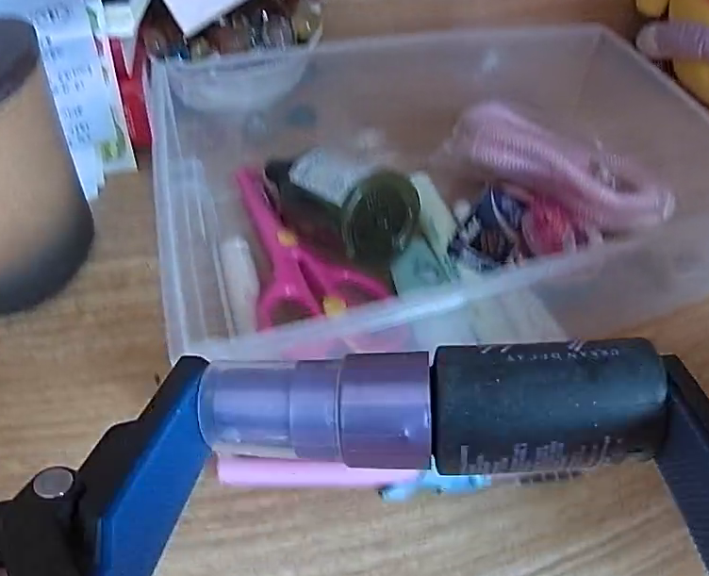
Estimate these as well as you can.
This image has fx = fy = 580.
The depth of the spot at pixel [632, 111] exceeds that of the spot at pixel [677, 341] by 0.04 m.
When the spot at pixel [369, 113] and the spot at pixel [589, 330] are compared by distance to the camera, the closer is the spot at pixel [589, 330].
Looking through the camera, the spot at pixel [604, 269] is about 0.19 m away.
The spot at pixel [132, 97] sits 0.28 m from the camera.
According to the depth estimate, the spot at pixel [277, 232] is 0.27 m from the camera.
